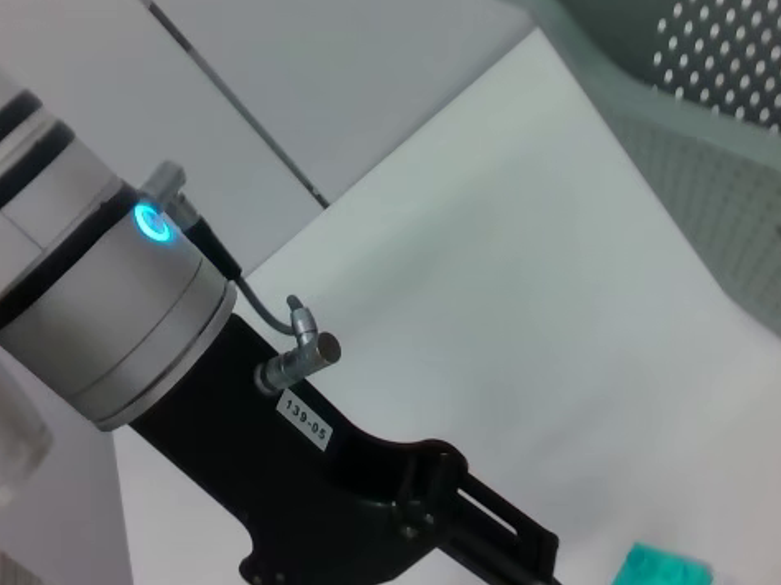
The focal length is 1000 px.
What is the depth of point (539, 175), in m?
0.65
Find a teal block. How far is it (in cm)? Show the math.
Position in the image: (656, 579)
Edges: (617, 577), (710, 577)
Span in the image = 710 - 617 = 93 px
True span ≈ 3.5 cm
Depth = focal length · true span / span in the image = 1000 · 3.5 / 93 = 37.6 cm
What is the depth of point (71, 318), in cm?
29.4
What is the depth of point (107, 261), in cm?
29.7
